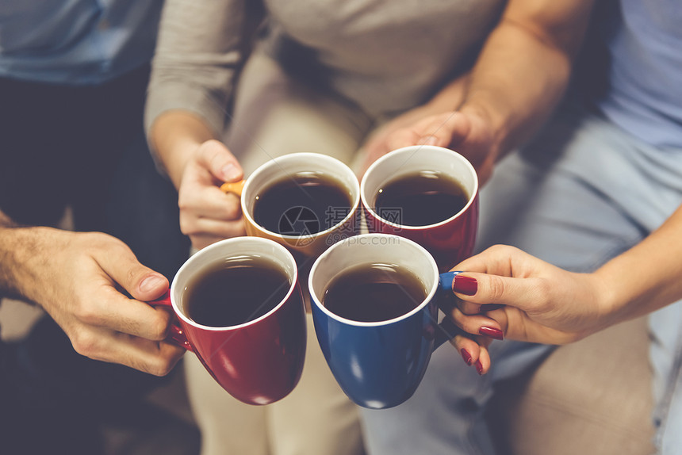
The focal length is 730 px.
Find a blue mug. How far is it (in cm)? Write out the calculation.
Pixel: (386, 342)
Endpoints: (380, 234), (381, 408)
Size in pixels = sqrt((381 - 380)^2 + (408 - 234)^2) = 174 px
Actual size: about 12.0 cm
Depth = focal length * actual size / size in pixels = 730 * 12.0 / 174 = 50.3 cm
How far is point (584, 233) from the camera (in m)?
0.720
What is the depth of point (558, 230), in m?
0.721
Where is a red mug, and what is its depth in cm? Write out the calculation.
Pixel: (251, 342)
Endpoints: (213, 243), (273, 400)
Size in pixels = sqrt((273 - 213)^2 + (400 - 243)^2) = 168 px
Actual size: about 11.8 cm
Depth = focal length * actual size / size in pixels = 730 * 11.8 / 168 = 51.3 cm
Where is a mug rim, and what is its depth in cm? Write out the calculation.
Pixel: (374, 323)
Endpoints: (308, 286), (438, 277)
Size in pixels = sqrt((438 - 308)^2 + (286 - 277)^2) = 130 px
Actual size: about 8.5 cm
Depth = focal length * actual size / size in pixels = 730 * 8.5 / 130 = 47.7 cm
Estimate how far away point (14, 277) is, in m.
0.673
